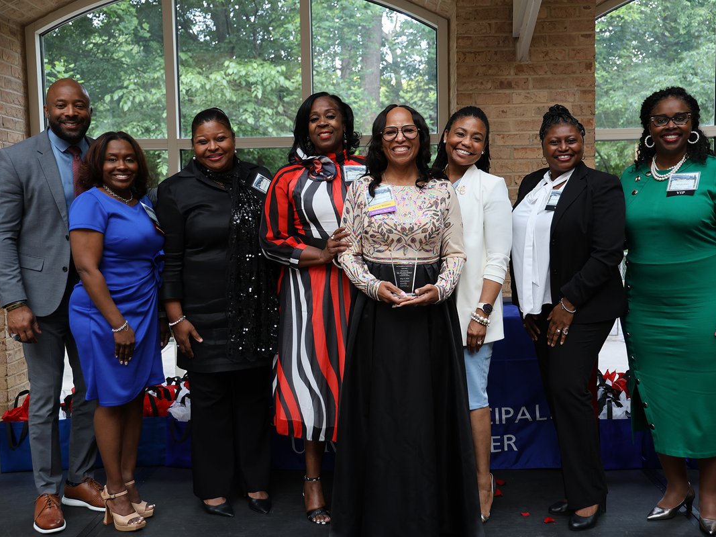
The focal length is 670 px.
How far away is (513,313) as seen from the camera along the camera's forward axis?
3607 mm

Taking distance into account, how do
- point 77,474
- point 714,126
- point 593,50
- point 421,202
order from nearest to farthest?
point 421,202, point 77,474, point 593,50, point 714,126

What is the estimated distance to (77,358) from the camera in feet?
10.3

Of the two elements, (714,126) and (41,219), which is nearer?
(41,219)

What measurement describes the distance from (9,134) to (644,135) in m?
4.11

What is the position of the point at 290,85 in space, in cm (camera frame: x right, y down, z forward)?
(-52, -142, 525)

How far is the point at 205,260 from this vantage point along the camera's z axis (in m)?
2.92

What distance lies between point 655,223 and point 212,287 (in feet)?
6.18

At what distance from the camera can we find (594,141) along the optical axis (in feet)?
15.2

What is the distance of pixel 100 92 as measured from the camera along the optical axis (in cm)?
529

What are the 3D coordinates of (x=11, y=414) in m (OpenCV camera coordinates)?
(-1.86, 0.78, 3.61)

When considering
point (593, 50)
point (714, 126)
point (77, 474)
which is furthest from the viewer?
point (714, 126)

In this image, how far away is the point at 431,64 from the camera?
205 inches

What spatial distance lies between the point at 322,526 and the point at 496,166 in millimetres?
2576

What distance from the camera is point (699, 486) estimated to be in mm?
3022

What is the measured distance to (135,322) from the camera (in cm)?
285

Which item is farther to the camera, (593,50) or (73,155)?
(593,50)

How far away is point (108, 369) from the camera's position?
9.14 ft

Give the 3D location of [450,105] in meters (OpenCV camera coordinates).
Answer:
(0.69, -1.21, 5.01)

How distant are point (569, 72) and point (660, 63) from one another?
135 centimetres

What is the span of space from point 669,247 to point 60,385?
2.78 metres

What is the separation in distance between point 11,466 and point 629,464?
331 centimetres

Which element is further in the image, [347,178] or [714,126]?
[714,126]
